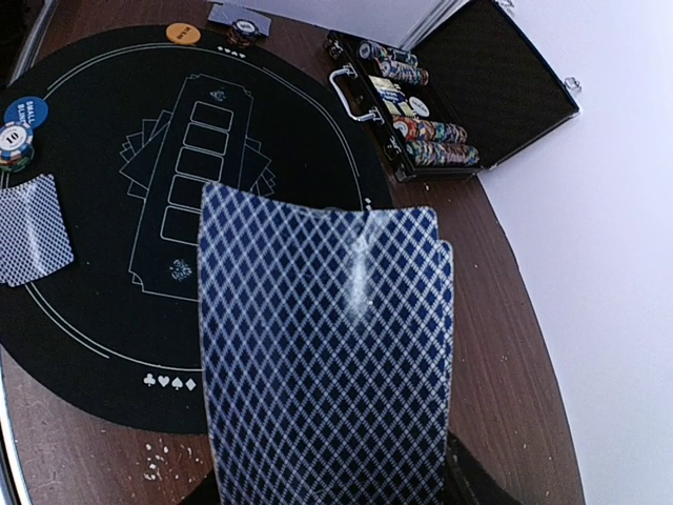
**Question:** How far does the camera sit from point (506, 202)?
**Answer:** About 59.9 centimeters.

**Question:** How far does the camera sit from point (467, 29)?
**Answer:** About 56.1 centimeters.

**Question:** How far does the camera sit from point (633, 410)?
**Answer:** About 40.8 centimeters.

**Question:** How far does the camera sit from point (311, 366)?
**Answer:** About 7.1 centimeters.

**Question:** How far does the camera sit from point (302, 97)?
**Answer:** About 44.7 centimeters.

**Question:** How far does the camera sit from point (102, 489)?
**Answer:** About 17.3 centimeters.

